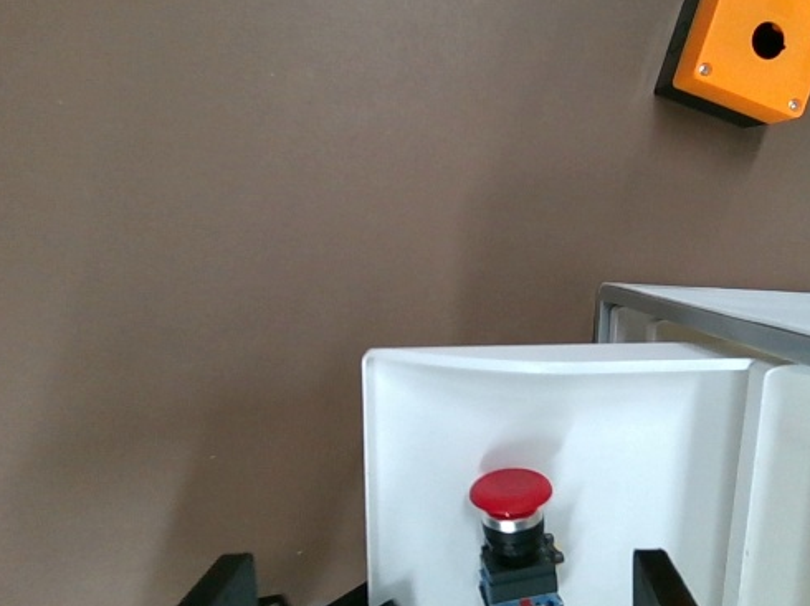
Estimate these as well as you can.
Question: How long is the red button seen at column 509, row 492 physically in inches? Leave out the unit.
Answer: 1.4

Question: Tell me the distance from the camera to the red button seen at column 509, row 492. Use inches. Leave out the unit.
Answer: 11.2

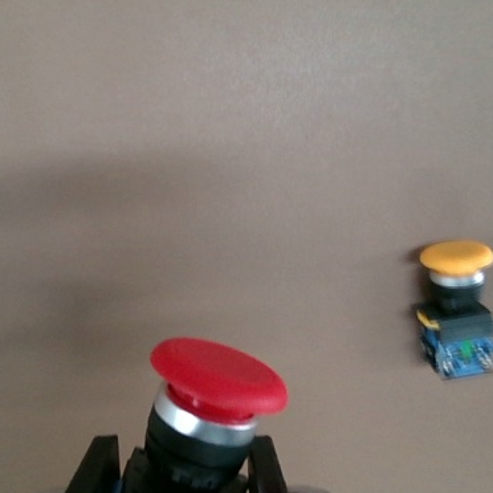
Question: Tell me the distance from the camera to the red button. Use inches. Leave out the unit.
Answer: 5.0

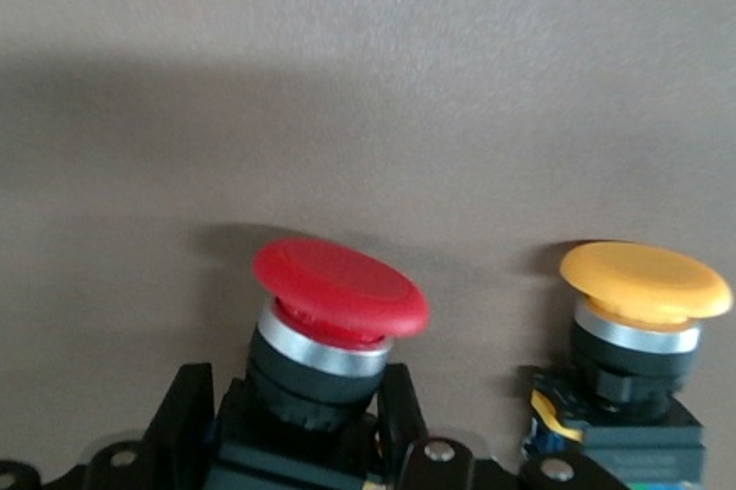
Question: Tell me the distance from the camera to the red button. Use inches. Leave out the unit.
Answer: 4.9

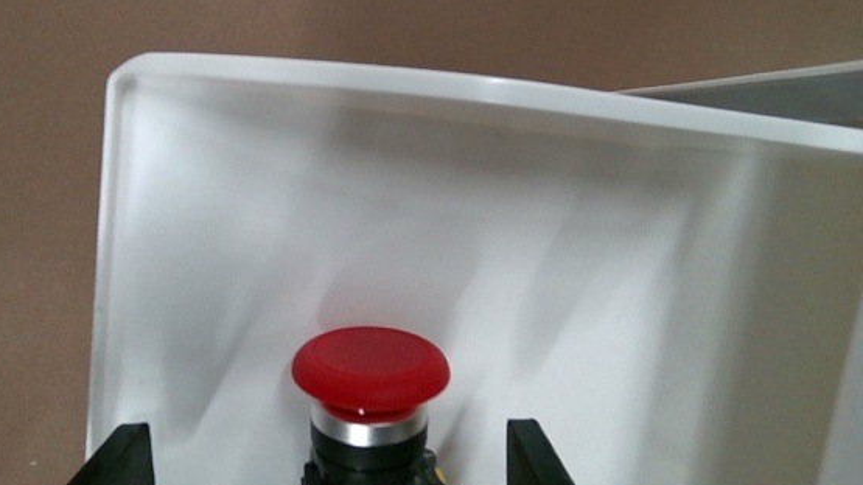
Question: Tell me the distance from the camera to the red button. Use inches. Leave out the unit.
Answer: 5.8

